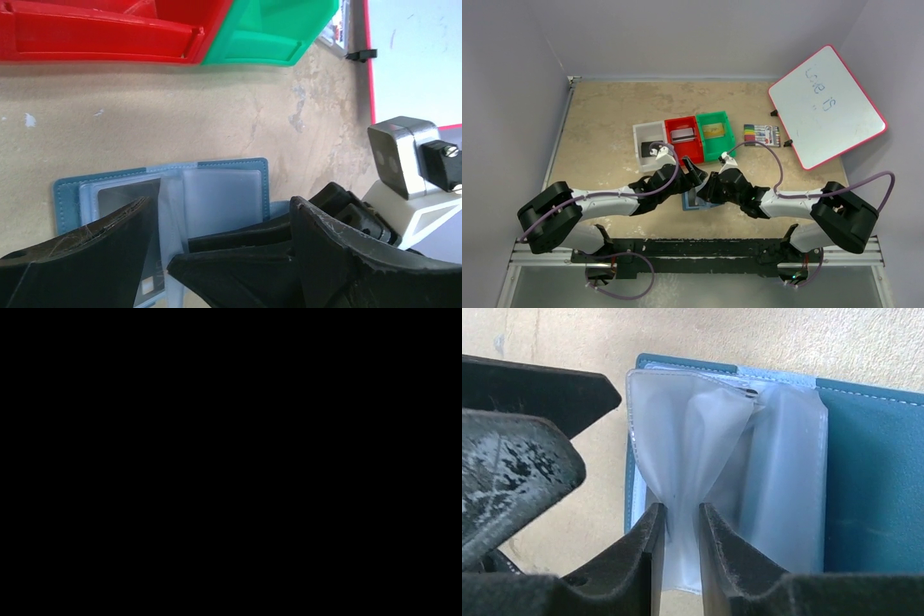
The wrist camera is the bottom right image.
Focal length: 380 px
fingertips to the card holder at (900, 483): 79 millimeters.
